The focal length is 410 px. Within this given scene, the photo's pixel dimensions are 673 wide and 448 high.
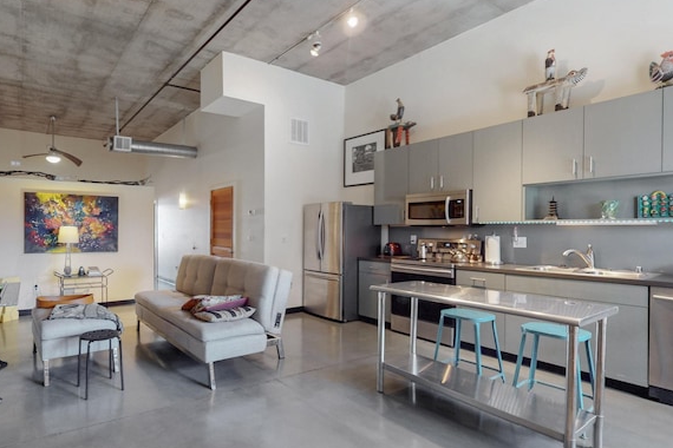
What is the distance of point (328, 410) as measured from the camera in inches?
114

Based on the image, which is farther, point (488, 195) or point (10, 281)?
point (10, 281)

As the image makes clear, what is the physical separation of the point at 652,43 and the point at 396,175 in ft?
9.18

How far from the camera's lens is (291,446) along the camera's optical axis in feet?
7.96

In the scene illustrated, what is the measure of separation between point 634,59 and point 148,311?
215 inches

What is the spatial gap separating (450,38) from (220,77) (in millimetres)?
3105

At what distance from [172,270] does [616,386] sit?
858 centimetres

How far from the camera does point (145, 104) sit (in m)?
7.81

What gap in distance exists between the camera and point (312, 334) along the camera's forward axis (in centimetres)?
498

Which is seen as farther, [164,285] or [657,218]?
[164,285]

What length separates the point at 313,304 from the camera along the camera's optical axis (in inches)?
239

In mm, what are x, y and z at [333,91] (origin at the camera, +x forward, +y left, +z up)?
(6752, 52, 2178)

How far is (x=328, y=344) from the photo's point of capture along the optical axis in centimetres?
454

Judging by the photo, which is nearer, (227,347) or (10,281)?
(227,347)

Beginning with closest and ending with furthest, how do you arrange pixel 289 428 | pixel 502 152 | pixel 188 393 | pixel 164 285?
1. pixel 289 428
2. pixel 188 393
3. pixel 502 152
4. pixel 164 285

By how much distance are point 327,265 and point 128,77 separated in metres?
4.33

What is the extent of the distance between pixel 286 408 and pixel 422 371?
3.44 feet

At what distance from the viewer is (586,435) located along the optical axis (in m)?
2.58

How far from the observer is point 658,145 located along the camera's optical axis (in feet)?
10.7

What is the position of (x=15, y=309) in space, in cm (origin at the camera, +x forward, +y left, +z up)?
(569, 458, -122)

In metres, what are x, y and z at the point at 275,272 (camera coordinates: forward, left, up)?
(3.94, 0.59, -0.48)

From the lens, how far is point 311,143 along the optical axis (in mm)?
6465

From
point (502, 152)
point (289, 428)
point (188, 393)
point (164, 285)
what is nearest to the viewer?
point (289, 428)
